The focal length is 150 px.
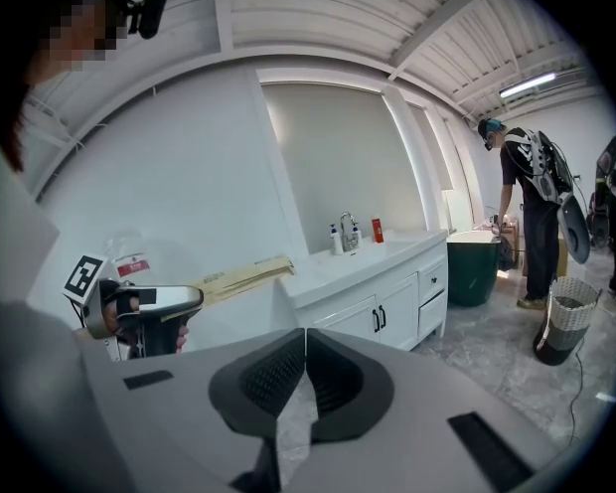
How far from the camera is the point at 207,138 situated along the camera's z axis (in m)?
0.80

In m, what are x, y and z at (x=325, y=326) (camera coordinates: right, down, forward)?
(0.065, 0.299, 0.519)

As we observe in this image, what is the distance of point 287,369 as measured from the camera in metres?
0.07

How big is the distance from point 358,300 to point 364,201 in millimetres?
1009

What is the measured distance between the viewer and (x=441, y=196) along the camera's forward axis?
139.8 centimetres

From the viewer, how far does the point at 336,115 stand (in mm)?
1204

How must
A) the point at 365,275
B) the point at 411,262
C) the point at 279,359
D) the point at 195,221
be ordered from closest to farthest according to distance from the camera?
1. the point at 279,359
2. the point at 365,275
3. the point at 411,262
4. the point at 195,221

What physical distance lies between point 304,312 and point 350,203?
103.1 centimetres

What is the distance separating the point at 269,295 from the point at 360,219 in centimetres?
96.5

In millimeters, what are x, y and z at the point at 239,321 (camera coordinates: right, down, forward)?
(-461, 505, 903)

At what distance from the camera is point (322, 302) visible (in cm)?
51.3

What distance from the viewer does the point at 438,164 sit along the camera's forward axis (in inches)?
64.47

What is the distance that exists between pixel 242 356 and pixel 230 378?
1.7 cm

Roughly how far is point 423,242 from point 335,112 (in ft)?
4.74

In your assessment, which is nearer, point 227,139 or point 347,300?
point 347,300

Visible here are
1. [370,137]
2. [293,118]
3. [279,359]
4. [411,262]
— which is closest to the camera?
[279,359]

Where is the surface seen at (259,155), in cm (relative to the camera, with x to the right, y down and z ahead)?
(-32.2, -61.1, 90.2)

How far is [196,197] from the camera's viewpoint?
80.5 centimetres

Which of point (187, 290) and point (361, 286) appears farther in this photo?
point (361, 286)

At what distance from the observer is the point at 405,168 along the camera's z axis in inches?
57.22

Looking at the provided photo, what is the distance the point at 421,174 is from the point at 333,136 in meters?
1.13

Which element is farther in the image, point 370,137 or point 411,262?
point 370,137

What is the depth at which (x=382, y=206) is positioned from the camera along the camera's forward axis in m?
1.35
